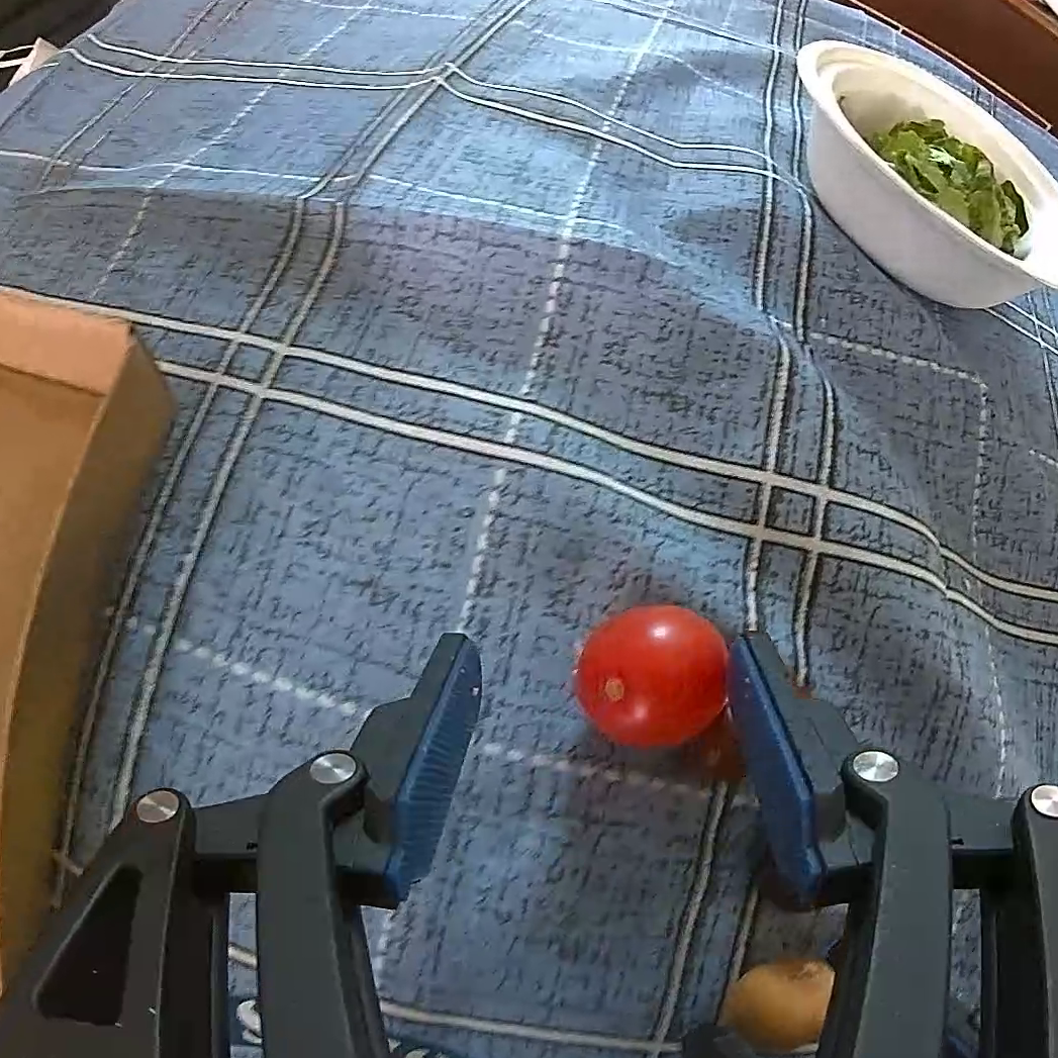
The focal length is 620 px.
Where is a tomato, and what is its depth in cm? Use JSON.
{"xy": [652, 670], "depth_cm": 12.0}
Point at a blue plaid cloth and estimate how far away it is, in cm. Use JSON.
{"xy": [506, 314], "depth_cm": 17.4}
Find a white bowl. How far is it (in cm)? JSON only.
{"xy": [865, 91], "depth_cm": 22.0}
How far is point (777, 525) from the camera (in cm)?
16.1
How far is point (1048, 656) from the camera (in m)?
0.17
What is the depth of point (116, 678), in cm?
11.4
